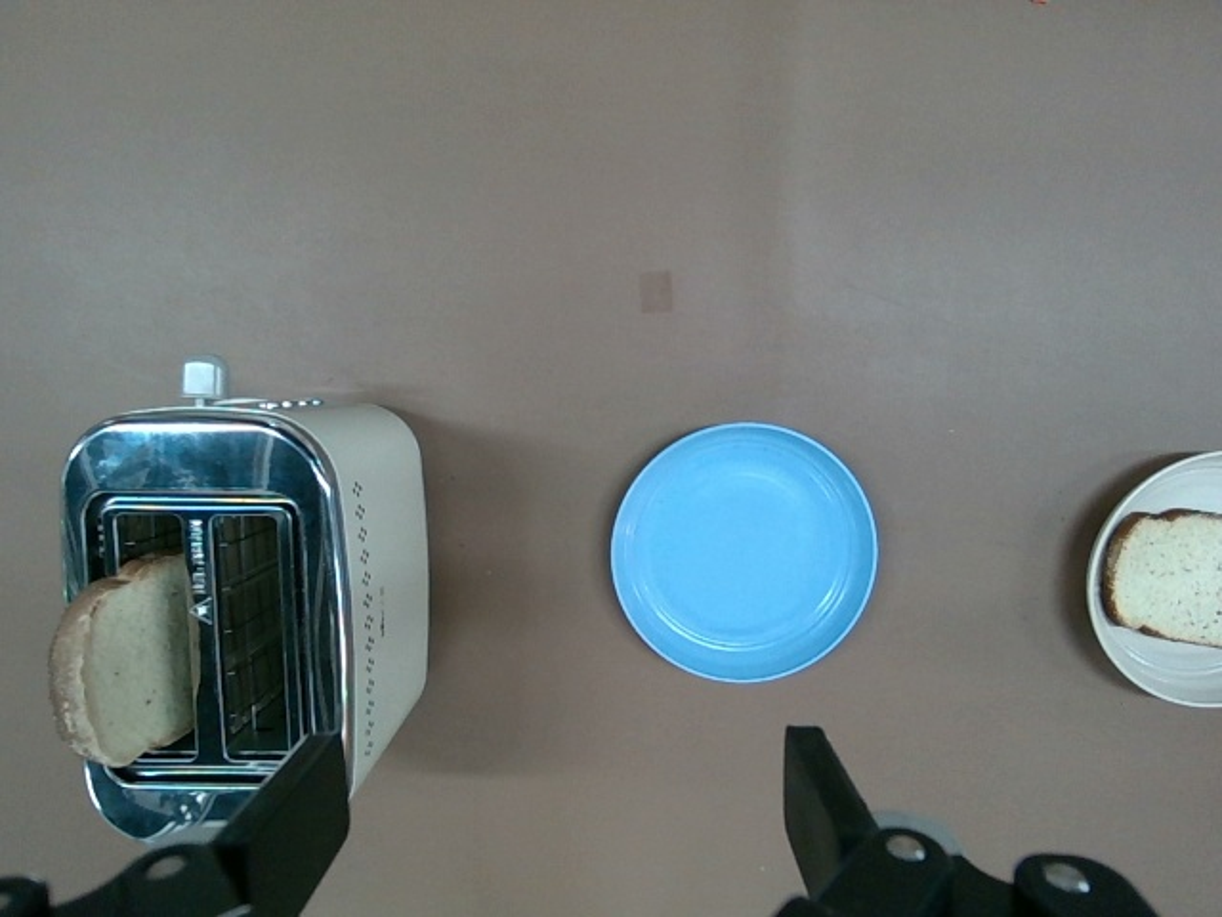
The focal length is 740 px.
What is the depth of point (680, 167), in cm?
53.9
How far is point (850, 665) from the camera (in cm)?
58.3
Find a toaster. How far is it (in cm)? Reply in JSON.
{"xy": [291, 501], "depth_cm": 38.9}
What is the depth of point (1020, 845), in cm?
60.0
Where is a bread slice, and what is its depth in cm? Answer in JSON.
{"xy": [125, 650], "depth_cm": 37.8}
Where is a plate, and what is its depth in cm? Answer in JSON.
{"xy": [745, 539], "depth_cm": 56.4}
